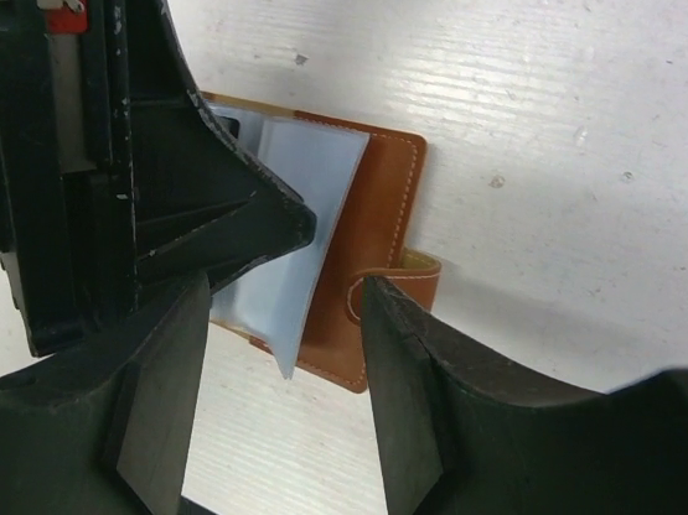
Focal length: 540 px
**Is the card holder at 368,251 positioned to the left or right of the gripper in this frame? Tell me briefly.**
For the card holder at 368,251, it's right.

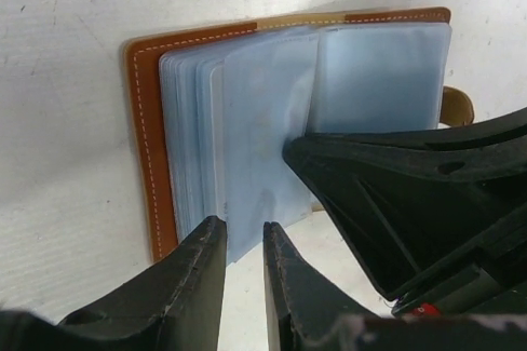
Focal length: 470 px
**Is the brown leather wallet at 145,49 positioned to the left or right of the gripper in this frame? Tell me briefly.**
For the brown leather wallet at 145,49, it's left.

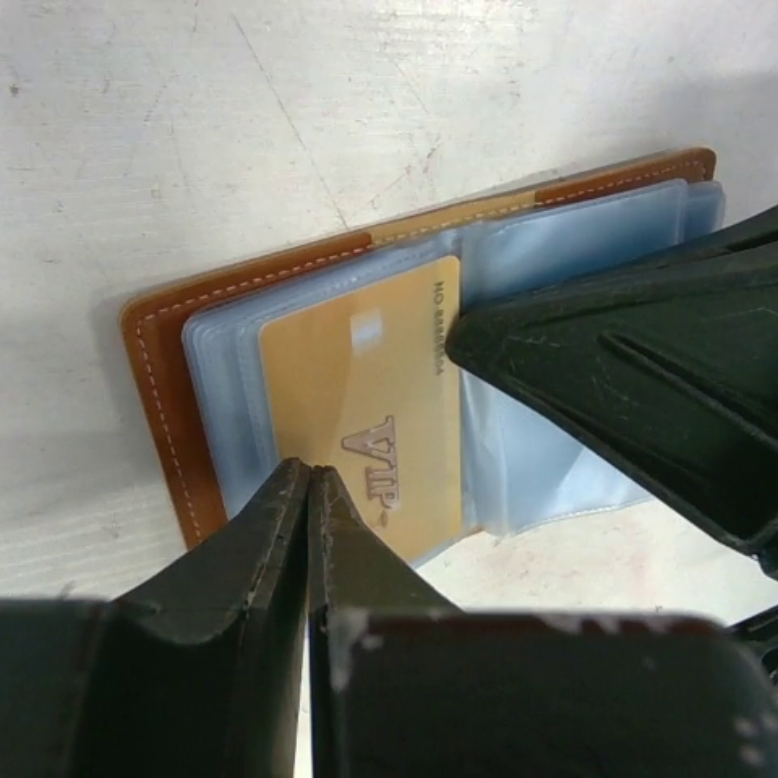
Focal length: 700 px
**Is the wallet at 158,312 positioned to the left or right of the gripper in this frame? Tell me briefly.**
For the wallet at 158,312, it's left.

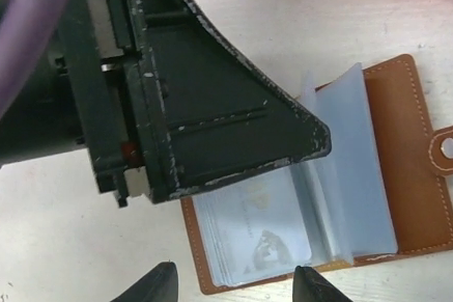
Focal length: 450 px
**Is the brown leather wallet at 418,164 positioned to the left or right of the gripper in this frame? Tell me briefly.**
For the brown leather wallet at 418,164, it's right.

